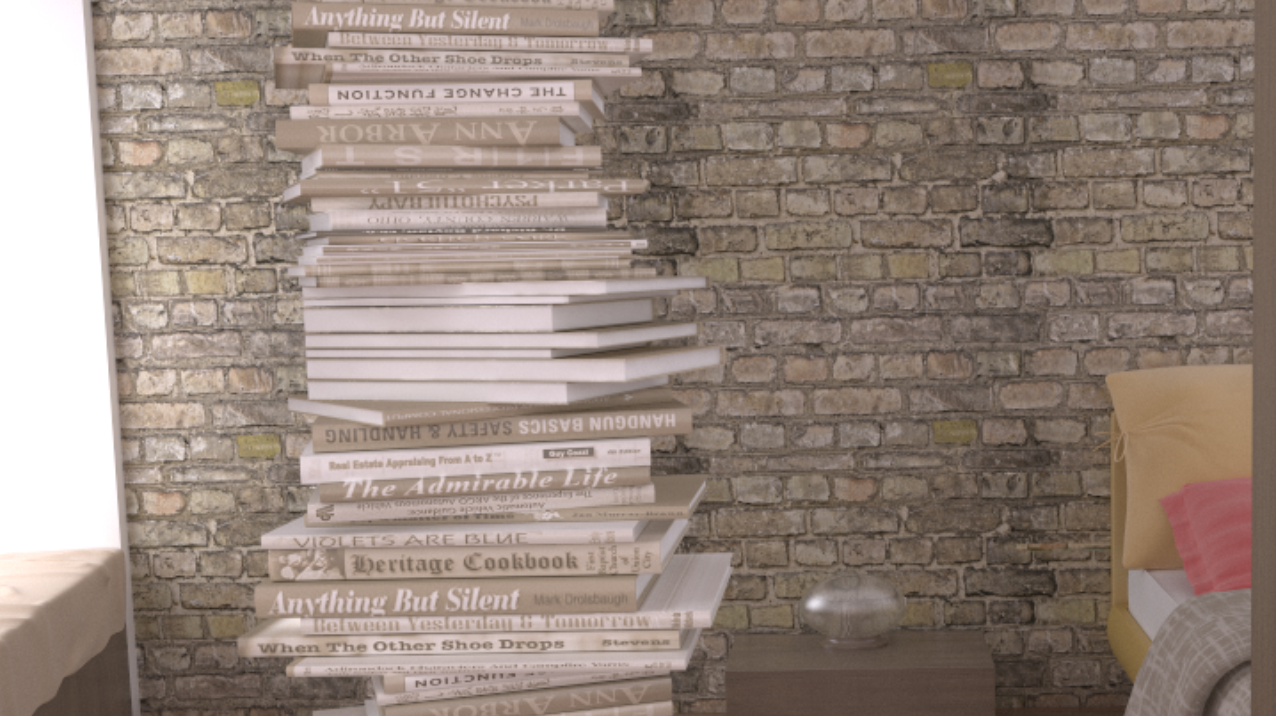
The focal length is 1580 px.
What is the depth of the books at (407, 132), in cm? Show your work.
Endpoints: (275, 136), (569, 127)
True span ≈ 42.8 cm
Span in pixels = √((569 − 275)² + (136 − 127)²) = 294 px
Distance from the camera = focal length × true span ÷ span in pixels = 1580 × 42.8 ÷ 294 = 230.0 cm
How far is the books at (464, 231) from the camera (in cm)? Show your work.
Endpoints: (312, 235), (632, 233)
True span ≈ 46.8 cm
Span in pixels = √((632 − 312)² + (235 − 233)²) = 320 px
Distance from the camera = focal length × true span ÷ span in pixels = 1580 × 46.8 ÷ 320 = 231.1 cm
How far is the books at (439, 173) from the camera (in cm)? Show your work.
Endpoints: (313, 173), (600, 173)
True span ≈ 41.6 cm
Span in pixels = 600 − 313 = 287 px
Distance from the camera = focal length × true span ÷ span in pixels = 1580 × 41.6 ÷ 287 = 229.0 cm
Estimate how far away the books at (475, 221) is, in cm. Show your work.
Endpoints: (308, 219), (607, 219)
True span ≈ 43.8 cm
Span in pixels = 607 − 308 = 299 px
Distance from the camera = focal length × true span ÷ span in pixels = 1580 × 43.8 ÷ 299 = 231.5 cm
